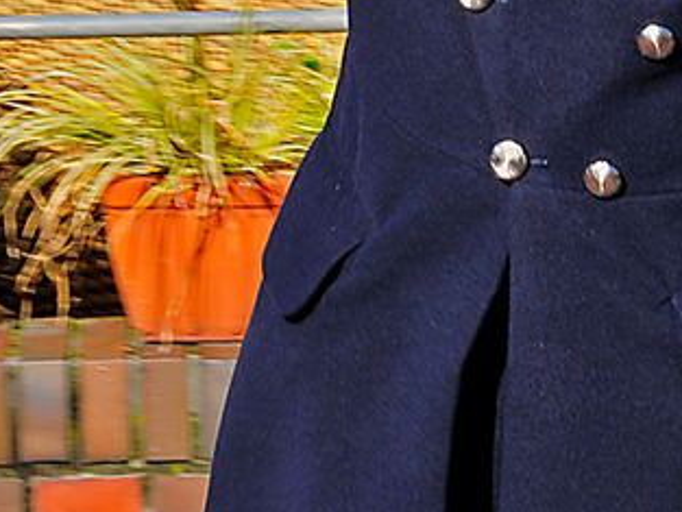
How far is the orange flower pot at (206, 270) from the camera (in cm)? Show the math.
Endpoints: (102, 205), (281, 205)
Physical size ≈ 21.4 cm
Apparent size = 281 - 102 = 179 px
Focal length ≈ 3370 px
Distance = focal length * physical size / apparent size = 3370 * 21.4 / 179 = 402.9 cm
